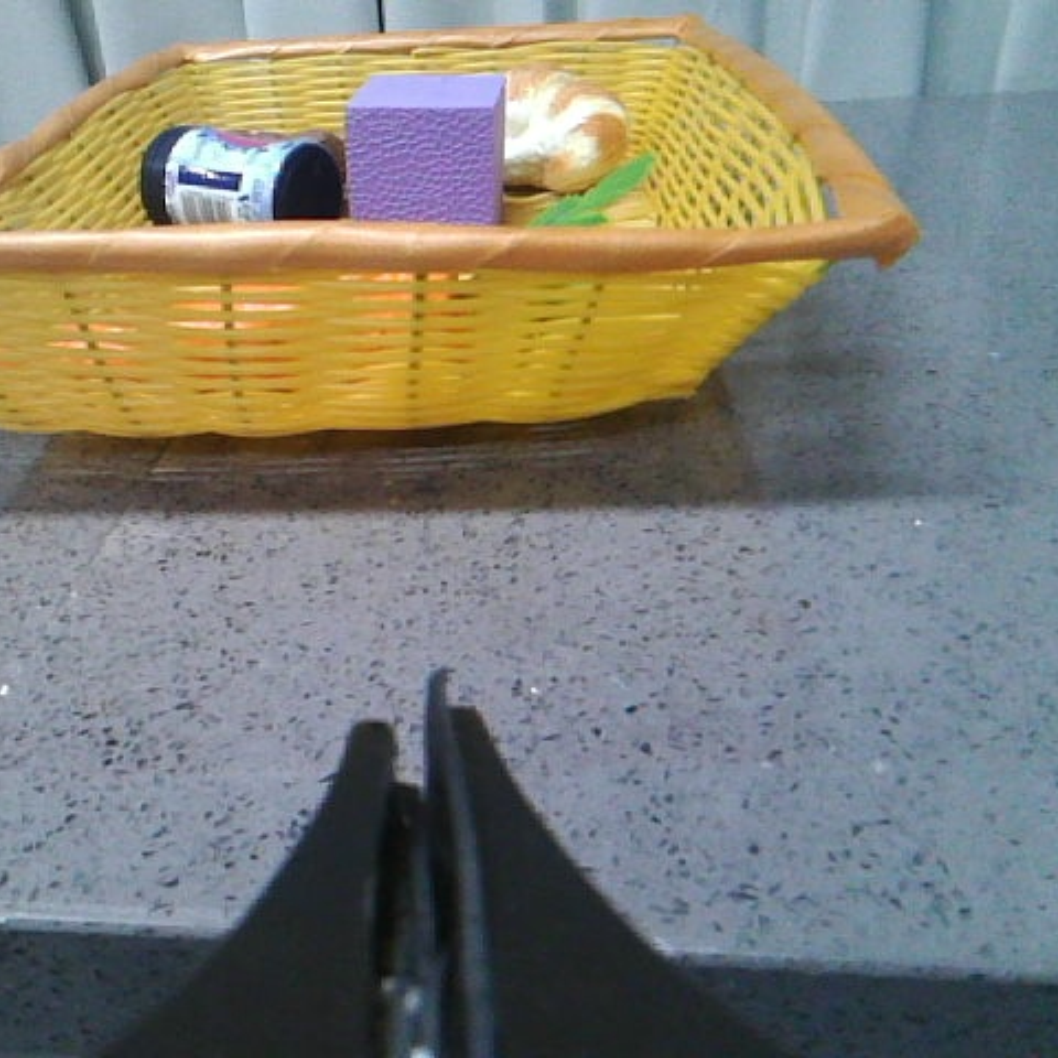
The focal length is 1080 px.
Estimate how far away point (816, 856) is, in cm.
18.8
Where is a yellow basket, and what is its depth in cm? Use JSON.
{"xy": [360, 333], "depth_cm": 26.3}
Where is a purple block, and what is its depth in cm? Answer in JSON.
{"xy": [426, 148], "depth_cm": 43.0}
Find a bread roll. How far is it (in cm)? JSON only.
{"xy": [563, 128], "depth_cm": 48.6}
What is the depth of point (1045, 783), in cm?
19.8
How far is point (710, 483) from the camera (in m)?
0.295
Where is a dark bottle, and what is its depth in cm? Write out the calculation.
Position in the image: (236, 177)
Opposite edges: (142, 175), (342, 175)
Size in pixels = 342 - 142 = 200 px
Actual size ≈ 8.7 cm
Depth = focal length · actual size / size in pixels = 1080 · 8.7 / 200 = 47.0 cm
